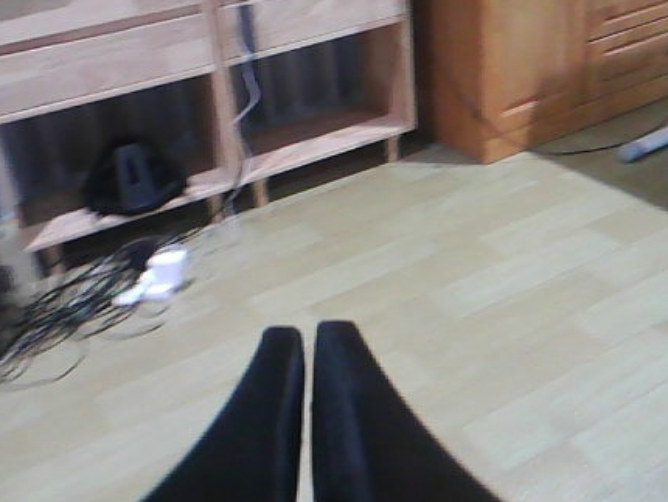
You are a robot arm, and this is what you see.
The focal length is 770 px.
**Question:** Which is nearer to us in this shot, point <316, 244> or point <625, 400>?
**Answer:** point <625, 400>

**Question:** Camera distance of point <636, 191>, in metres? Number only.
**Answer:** 2.1

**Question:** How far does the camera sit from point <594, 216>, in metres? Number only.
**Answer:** 2.0

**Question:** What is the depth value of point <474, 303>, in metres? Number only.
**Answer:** 1.7

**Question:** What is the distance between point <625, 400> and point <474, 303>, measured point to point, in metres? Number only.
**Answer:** 0.4

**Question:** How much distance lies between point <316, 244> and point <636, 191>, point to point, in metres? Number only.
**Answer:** 0.9

